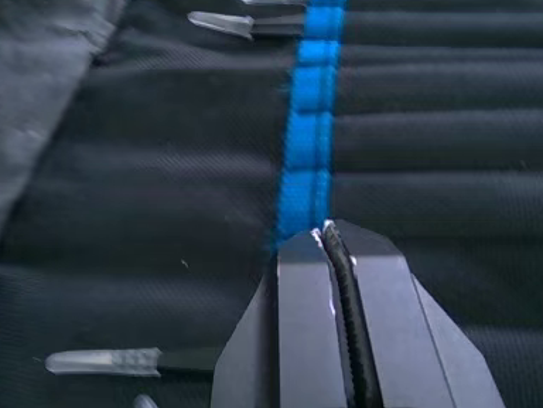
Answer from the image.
depth of pixel (431, 272): 122 millimeters
pixel (269, 371) / pixel (62, 407) distance: 65 millimeters
pixel (361, 342) camera depth: 64 millimeters
pixel (269, 371) camera distance: 62 millimeters
camera depth of pixel (33, 218): 140 millimeters
pixel (30, 13) depth from viewpoint: 176 millimeters
pixel (361, 342)–pixel (33, 218) distance: 105 millimeters
pixel (431, 272) → pixel (340, 308) length: 60 millimeters
